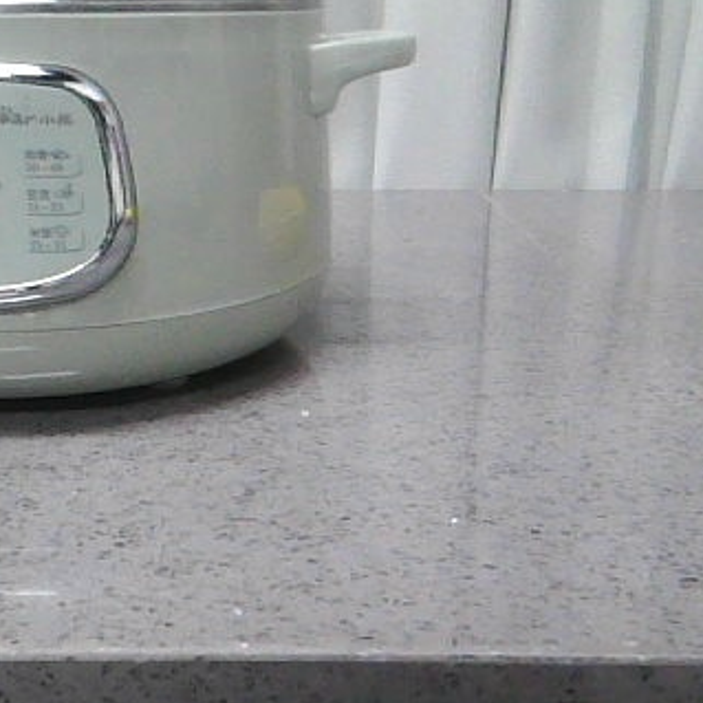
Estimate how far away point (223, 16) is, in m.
0.350
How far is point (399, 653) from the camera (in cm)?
25.0
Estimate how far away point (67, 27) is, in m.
0.324
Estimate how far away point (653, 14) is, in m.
0.817
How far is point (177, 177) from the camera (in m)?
0.351
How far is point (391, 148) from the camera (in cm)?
82.2
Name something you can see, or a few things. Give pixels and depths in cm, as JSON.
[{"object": "white curtain", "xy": [516, 78], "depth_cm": 80.1}]
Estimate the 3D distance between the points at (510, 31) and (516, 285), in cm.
18.4
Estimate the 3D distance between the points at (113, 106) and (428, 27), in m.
0.526
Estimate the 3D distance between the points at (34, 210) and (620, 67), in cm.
63.6
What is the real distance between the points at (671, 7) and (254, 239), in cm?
60.9
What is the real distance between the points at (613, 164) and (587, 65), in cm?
7.6
